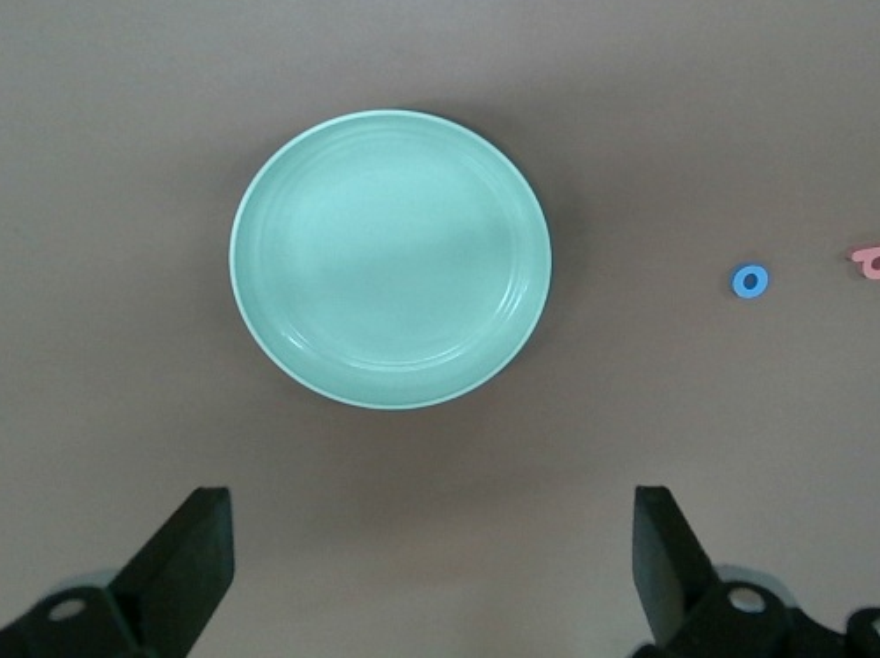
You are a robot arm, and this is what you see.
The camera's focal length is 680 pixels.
How far ahead of the fingertips, in the direction they point, is the green plate near (x=389, y=260)? Tell me briefly. I'd say 0.280 m.
Sighting down the gripper, is the green plate near (x=389, y=260) within 0.03 m of that line? No.
